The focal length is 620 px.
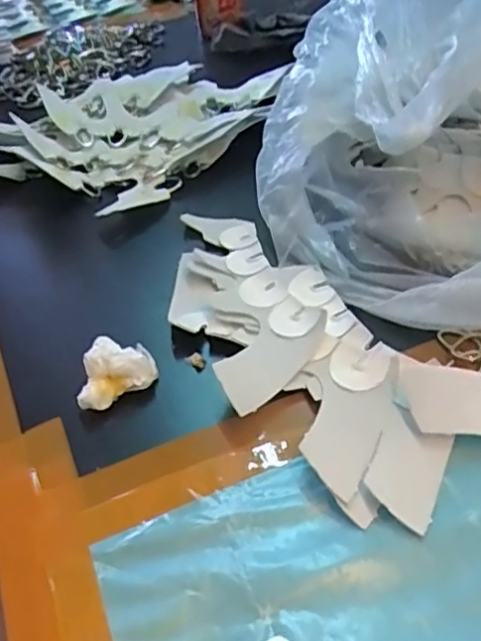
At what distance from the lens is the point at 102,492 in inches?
13.10

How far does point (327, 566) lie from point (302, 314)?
6.28 inches

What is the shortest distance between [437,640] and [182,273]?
0.285 metres

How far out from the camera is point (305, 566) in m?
0.294

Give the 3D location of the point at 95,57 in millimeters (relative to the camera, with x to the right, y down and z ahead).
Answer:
(-168, -306, 737)

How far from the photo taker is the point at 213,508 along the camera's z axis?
0.318 m

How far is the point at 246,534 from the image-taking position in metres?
0.306

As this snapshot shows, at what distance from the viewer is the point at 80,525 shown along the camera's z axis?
31.9cm

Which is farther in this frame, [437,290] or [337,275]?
[337,275]

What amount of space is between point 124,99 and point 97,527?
0.436m

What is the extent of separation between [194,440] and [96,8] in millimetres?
732

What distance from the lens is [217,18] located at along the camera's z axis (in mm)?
760

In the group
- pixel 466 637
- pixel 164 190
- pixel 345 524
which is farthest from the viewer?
pixel 164 190

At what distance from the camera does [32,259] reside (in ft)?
1.614

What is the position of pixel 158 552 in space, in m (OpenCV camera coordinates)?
(-0.041, 0.115, 0.304)

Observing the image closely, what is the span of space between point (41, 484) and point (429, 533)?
206 millimetres

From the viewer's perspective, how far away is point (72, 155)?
0.570 metres

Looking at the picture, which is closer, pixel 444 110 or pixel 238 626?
pixel 238 626

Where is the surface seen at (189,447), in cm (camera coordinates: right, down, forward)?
(-2.9, 7.2, 35.0)

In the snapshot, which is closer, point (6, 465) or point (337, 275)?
point (6, 465)

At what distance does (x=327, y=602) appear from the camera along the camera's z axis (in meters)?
0.277

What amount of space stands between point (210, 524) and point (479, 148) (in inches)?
12.74

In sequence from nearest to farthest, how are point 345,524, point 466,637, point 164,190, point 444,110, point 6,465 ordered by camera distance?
point 466,637
point 345,524
point 6,465
point 444,110
point 164,190
